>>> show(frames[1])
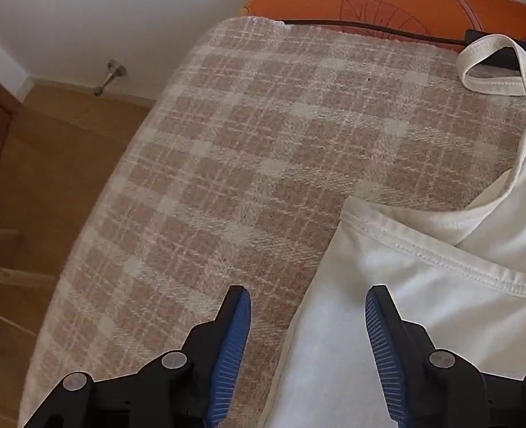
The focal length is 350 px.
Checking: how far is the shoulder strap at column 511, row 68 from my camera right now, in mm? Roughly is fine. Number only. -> 148
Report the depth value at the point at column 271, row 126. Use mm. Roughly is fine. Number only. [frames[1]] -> 187
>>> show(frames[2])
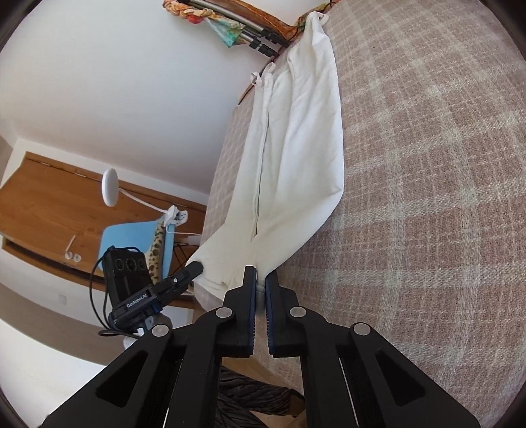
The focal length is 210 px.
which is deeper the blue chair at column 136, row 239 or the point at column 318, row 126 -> blue chair at column 136, row 239
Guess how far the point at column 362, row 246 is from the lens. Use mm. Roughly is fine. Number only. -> 119
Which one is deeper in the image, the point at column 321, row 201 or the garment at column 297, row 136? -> garment at column 297, row 136
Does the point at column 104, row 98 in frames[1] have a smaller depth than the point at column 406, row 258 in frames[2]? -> No
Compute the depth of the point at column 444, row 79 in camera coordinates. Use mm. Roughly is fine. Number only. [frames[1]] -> 162
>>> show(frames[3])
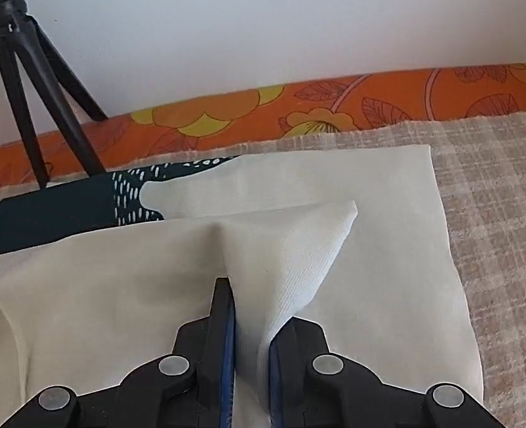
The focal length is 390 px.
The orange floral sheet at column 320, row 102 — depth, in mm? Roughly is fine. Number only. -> 355
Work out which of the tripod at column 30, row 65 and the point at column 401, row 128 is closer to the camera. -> tripod at column 30, row 65
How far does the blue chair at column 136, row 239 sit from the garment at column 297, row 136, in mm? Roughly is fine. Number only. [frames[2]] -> 1011
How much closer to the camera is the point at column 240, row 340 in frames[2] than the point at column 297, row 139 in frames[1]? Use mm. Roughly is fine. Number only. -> 114
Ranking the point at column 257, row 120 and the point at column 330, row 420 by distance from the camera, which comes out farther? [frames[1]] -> point at column 257, row 120
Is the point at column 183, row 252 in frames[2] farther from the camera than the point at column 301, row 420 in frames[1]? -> Yes
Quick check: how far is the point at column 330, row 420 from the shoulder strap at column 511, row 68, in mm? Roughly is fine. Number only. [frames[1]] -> 207
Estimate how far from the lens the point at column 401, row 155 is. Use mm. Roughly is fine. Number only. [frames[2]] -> 107
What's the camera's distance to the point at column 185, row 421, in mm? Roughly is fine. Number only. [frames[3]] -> 68
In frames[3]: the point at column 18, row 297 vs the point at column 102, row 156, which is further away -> point at column 102, row 156
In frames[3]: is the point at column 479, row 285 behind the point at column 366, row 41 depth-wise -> No
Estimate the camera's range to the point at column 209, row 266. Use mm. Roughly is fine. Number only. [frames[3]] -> 137
